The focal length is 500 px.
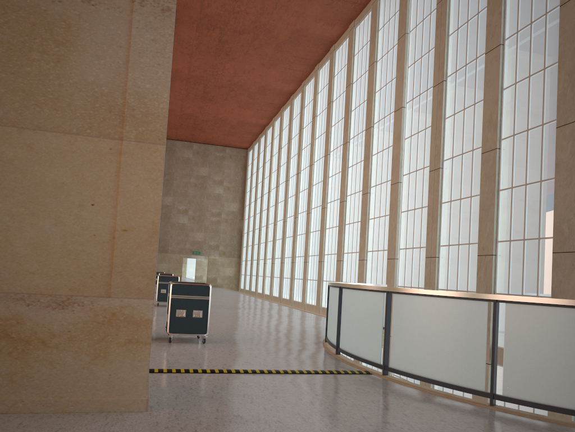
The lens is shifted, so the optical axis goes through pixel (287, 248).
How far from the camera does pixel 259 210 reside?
53352mm

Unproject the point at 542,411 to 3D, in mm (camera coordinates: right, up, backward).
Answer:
(7115, -4532, -13853)

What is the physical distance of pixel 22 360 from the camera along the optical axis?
241 inches

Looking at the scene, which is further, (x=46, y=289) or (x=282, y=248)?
(x=282, y=248)

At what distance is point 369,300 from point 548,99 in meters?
8.90

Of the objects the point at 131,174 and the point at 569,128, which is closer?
the point at 131,174

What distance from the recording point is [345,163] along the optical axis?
96.3 feet

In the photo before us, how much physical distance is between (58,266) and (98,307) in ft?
2.38

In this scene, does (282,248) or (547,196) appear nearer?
(547,196)

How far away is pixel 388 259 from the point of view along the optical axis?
2319 cm

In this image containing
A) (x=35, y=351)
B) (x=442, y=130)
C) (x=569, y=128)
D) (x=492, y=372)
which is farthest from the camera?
(x=442, y=130)

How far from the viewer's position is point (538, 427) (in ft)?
22.5

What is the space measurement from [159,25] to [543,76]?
12468mm

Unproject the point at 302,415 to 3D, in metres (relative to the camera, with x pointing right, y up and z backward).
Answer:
(0.21, -2.25, -6.71)

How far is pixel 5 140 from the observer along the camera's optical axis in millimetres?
6201

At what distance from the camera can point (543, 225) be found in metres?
14.3

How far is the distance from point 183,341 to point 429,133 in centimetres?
1363

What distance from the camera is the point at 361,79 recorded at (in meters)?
28.2

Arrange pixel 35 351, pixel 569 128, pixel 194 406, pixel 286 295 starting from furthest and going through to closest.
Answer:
1. pixel 286 295
2. pixel 569 128
3. pixel 194 406
4. pixel 35 351

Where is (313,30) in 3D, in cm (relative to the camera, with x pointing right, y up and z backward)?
(164, 1369, -3125)

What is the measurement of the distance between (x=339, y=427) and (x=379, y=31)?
2470 centimetres

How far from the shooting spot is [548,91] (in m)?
14.5

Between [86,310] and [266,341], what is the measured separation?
26.4 feet
